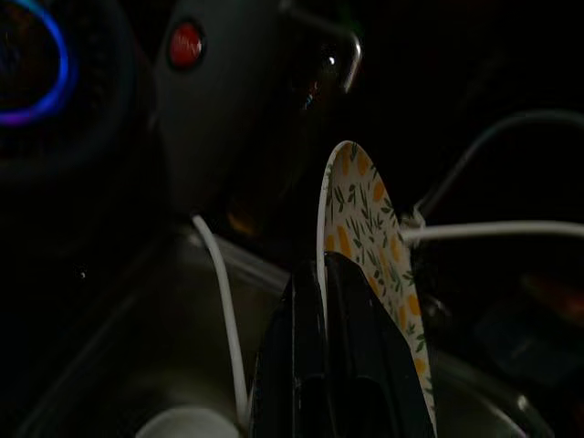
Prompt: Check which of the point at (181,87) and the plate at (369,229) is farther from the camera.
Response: The point at (181,87).

